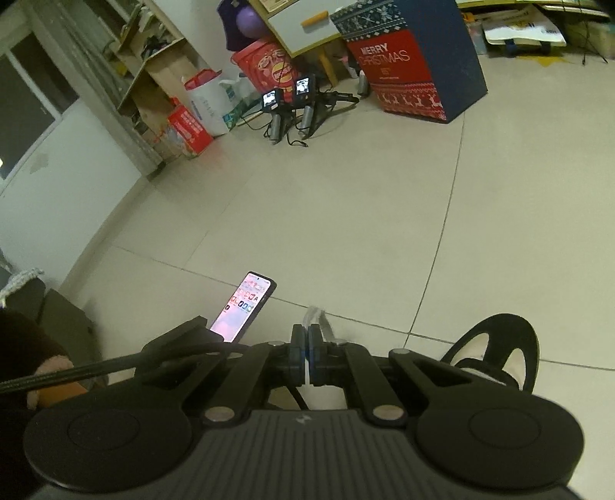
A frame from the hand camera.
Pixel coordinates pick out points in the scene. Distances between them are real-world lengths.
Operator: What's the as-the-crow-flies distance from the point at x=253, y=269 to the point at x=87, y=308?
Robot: 1125 millimeters
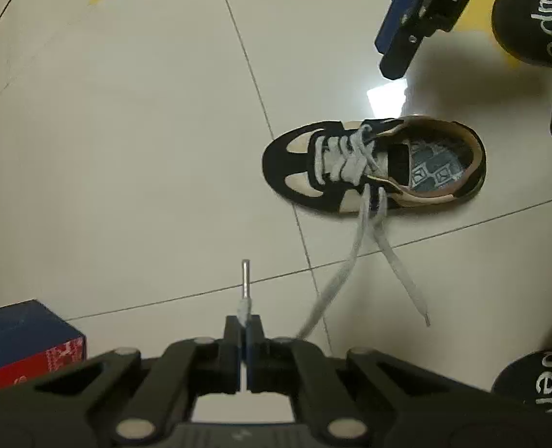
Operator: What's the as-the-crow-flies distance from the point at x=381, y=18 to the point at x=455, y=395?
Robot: 436 millimeters
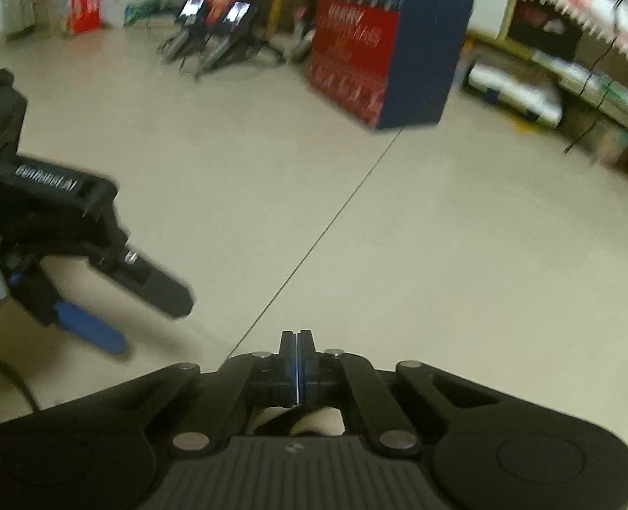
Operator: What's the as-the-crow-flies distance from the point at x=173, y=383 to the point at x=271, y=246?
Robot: 290 millimeters
